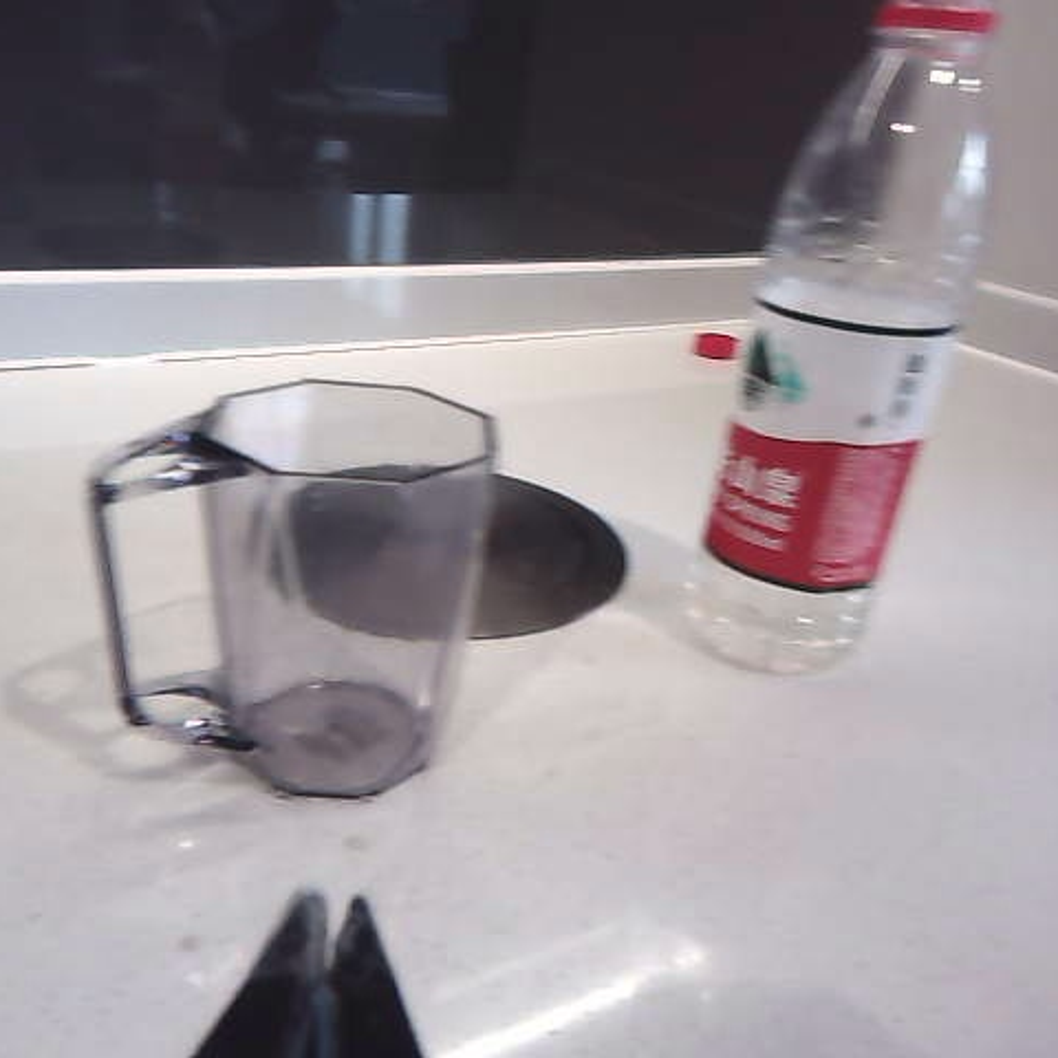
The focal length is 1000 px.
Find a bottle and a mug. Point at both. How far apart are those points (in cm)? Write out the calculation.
Bottle: pixel (876, 241), depth ≈ 30.0 cm
Mug: pixel (347, 490), depth ≈ 24.0 cm
Difference across the image ≈ 17.1 cm
Depth difference = 30.0 - 24.0 = 6.0 cm
Straight-line distance = √(difference across the image² + depth difference²) = √(17.1² + 6.0²) = 18.1 cm
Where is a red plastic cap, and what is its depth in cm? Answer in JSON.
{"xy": [717, 347], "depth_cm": 77.7}
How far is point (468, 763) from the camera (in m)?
0.306
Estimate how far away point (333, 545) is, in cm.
24.9
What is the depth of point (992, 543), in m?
0.491
